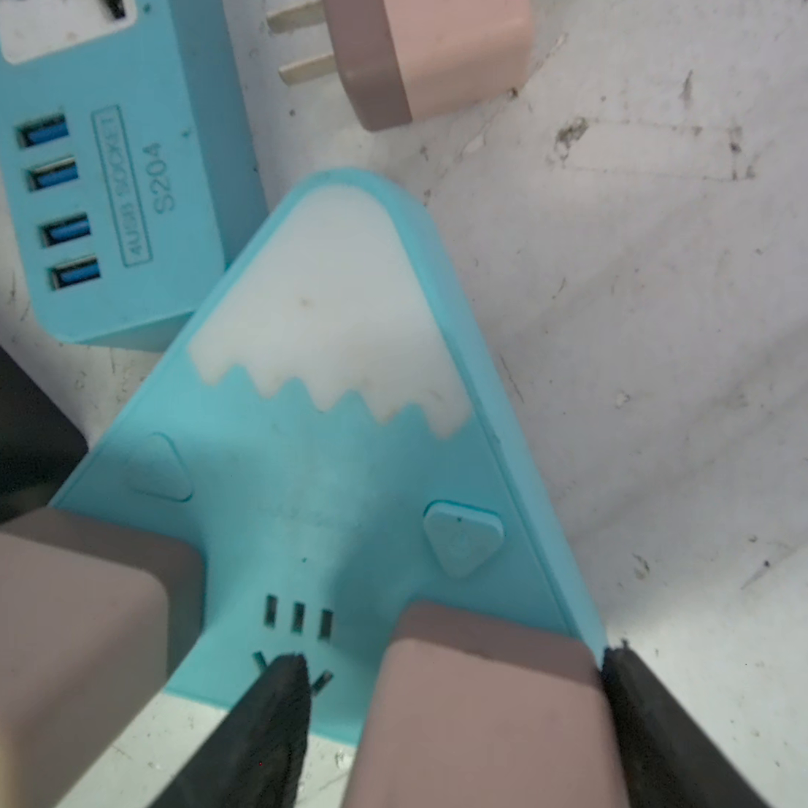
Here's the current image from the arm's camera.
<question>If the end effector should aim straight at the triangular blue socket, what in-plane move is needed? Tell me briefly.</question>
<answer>Roughly 2.1 centimeters to the left and 3.3 centimeters up.</answer>
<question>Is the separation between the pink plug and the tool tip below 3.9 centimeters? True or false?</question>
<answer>true</answer>
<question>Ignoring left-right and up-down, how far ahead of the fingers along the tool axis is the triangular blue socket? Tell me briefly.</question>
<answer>Estimated 2.1 centimeters.</answer>
